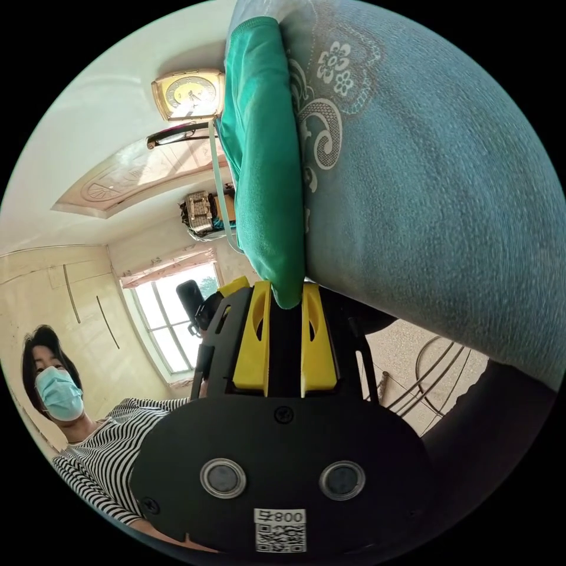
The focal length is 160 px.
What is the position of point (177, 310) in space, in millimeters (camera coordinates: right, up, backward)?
(-2136, -454, -2961)

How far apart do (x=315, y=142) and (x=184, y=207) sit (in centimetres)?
244.0

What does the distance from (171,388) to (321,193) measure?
15.036ft

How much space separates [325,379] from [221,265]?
2.948 meters

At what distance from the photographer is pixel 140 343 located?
268.1 centimetres

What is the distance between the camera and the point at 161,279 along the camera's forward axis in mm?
2695

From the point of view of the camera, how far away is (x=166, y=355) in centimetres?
316.2

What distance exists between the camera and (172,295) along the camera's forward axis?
284.1 cm

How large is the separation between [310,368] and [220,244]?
114.26 inches

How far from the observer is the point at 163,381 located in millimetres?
2947

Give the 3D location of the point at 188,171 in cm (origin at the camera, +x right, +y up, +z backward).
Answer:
(-102.4, 127.9, -138.0)

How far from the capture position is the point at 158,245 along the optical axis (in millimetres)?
2380

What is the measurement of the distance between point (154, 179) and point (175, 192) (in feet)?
1.196

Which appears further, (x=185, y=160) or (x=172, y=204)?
(x=172, y=204)

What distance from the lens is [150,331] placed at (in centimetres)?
291.7

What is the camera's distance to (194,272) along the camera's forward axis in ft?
9.177

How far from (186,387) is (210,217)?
3551mm

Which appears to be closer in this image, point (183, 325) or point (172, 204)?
point (172, 204)

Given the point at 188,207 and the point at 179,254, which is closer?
the point at 188,207

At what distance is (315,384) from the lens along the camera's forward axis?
6.0 cm

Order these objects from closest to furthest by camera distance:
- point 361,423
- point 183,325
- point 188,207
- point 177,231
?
point 361,423, point 188,207, point 177,231, point 183,325

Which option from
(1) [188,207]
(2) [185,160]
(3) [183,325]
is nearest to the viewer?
(2) [185,160]

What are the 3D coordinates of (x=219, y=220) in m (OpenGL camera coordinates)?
(-0.810, 0.876, -1.963)
